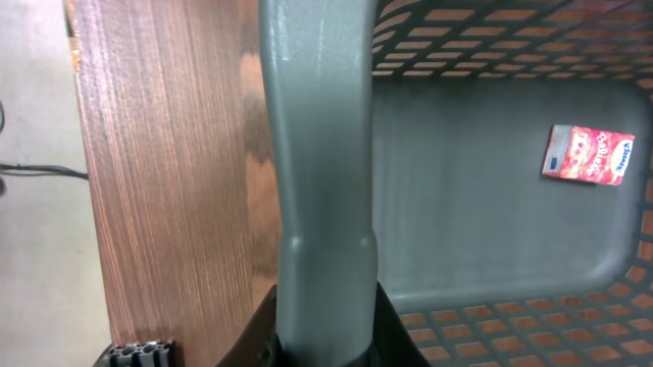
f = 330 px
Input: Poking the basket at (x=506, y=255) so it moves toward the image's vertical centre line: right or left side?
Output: right
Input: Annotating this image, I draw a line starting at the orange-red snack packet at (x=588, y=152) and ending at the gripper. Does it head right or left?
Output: left
